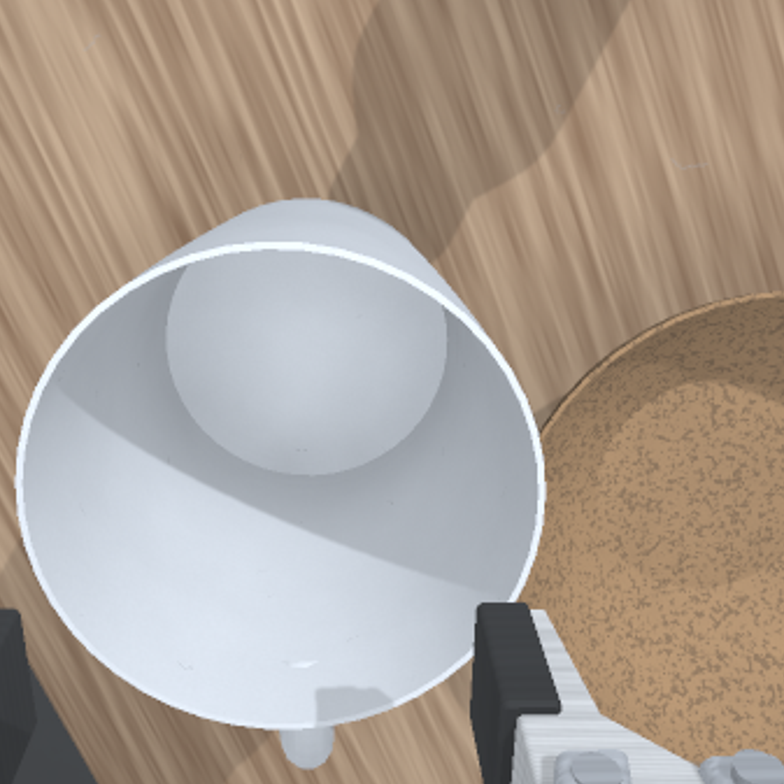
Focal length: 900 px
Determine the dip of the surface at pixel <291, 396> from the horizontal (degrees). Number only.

0

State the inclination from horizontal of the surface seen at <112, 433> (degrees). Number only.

88

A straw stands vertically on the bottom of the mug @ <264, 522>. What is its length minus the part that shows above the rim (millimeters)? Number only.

97

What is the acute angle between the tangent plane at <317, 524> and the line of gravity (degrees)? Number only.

3

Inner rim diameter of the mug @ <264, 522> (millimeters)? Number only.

81

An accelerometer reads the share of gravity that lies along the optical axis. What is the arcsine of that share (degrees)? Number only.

72

